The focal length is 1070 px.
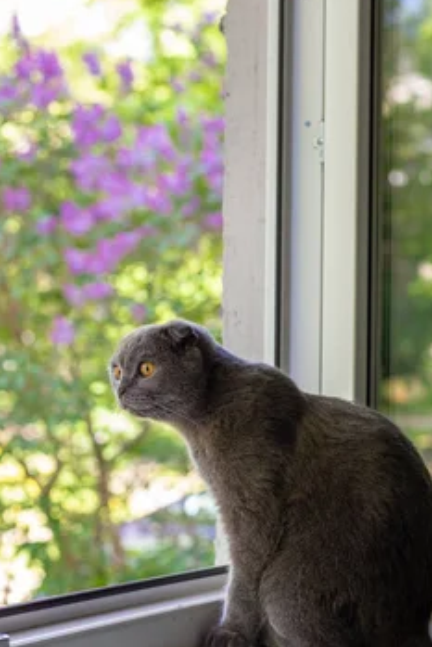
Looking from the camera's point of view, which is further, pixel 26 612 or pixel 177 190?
pixel 177 190

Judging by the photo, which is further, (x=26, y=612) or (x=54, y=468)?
(x=54, y=468)

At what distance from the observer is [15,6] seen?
2.28 metres

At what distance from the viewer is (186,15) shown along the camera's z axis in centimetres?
248

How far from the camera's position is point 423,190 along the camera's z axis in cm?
144

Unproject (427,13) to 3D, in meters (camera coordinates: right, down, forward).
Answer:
(0.28, -0.41, 1.44)

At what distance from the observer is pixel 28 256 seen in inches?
89.6

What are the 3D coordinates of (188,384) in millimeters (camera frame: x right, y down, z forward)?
(-31, 68, 1187)

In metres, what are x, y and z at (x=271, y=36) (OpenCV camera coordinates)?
(0.08, -0.39, 1.48)

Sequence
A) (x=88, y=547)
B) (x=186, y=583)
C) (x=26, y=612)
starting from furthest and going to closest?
(x=88, y=547)
(x=186, y=583)
(x=26, y=612)

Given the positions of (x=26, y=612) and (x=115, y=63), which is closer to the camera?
(x=26, y=612)

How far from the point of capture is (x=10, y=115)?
2.27 meters

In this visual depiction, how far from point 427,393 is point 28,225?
1130 mm

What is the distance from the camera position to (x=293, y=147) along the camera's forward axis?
4.84 ft

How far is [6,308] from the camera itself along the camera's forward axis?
2.27m

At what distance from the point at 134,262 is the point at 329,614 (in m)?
1.35

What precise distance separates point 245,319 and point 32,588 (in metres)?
0.88

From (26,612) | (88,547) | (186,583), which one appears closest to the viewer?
(26,612)

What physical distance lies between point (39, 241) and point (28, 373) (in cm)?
28

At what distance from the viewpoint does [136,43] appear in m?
2.45

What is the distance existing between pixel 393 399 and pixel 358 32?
484 millimetres

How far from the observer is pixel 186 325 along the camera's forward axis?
1.21 meters

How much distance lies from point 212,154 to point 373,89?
0.98 meters
